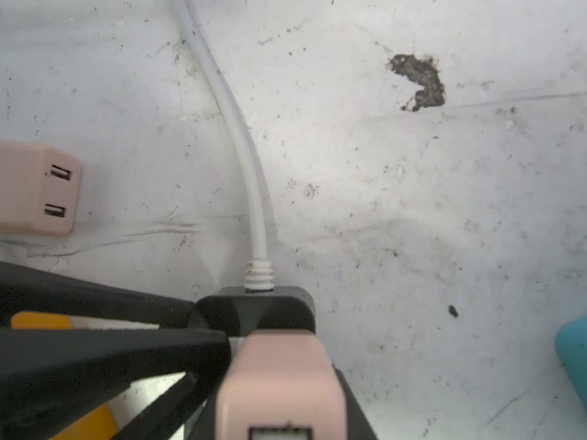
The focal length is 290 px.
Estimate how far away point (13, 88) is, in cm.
16.7
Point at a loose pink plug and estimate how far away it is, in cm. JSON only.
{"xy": [15, 188], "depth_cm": 13.0}
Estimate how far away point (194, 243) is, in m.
0.14
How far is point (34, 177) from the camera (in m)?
0.13
